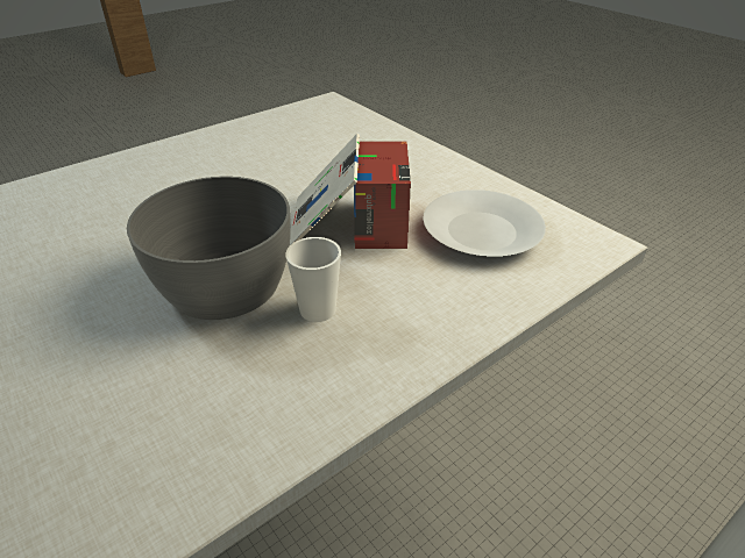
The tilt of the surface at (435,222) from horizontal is 28°.
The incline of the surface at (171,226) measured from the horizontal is 78°.
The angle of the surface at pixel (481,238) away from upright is 90°.
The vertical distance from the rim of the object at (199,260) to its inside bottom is 4 in.
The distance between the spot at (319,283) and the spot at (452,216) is 12 in.
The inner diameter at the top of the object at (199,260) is 7 in.
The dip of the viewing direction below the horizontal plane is 39°.
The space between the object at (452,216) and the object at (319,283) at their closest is 7 in.
